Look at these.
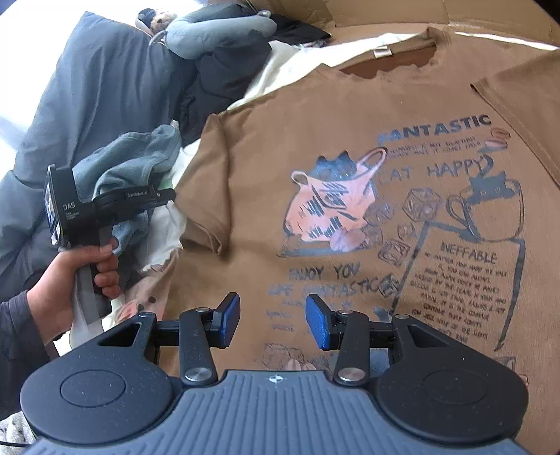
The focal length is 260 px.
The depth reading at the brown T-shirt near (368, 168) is 22 centimetres.
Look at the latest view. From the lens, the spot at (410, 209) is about 18 centimetres away.
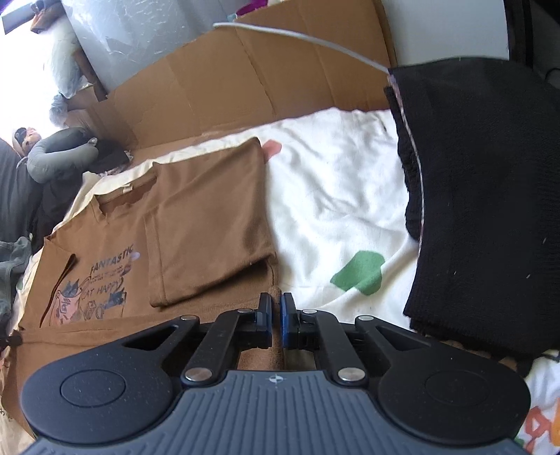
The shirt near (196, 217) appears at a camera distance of 30 centimetres.
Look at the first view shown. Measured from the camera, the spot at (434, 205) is 17 centimetres away.
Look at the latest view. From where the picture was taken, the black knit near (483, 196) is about 12 centimetres away.
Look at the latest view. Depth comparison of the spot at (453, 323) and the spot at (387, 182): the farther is the spot at (387, 182).
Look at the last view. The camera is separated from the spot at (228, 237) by 26 centimetres.
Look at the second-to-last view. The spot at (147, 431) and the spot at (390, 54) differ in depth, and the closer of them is the spot at (147, 431).
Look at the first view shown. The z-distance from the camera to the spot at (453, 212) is 16 centimetres.
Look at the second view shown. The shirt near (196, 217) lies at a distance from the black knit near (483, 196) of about 29 centimetres.
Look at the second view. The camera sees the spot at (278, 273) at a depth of 22 centimetres.
